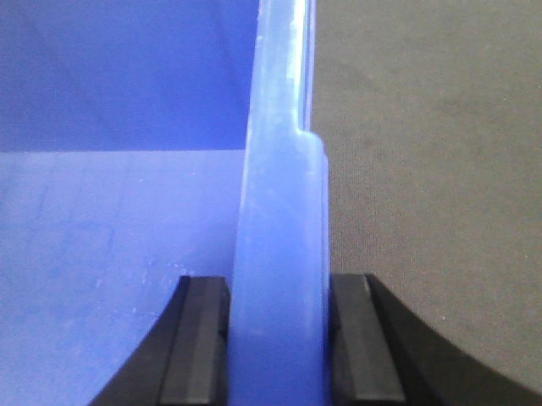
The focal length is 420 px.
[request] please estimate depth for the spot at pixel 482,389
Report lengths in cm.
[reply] 6.4 centimetres
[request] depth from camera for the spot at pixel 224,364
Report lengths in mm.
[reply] 92 millimetres
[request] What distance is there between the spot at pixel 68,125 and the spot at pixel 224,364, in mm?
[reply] 269 millimetres
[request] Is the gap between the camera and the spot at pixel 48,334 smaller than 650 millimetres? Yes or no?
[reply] Yes
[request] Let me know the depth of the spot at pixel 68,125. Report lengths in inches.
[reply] 12.1 inches
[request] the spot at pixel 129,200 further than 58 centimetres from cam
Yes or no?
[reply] No
